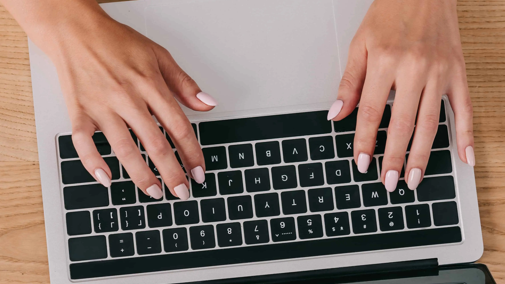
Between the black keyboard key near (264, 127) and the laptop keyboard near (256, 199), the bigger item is the laptop keyboard.
